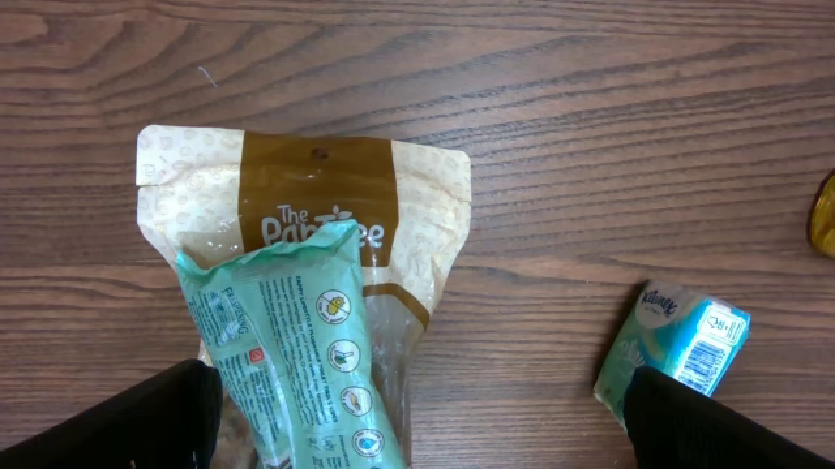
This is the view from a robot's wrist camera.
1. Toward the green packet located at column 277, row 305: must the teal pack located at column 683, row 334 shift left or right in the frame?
left
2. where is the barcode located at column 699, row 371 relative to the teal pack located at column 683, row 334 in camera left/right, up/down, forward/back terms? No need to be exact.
right 6 mm / down 16 mm / back 3 mm
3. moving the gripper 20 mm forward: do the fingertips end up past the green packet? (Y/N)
N
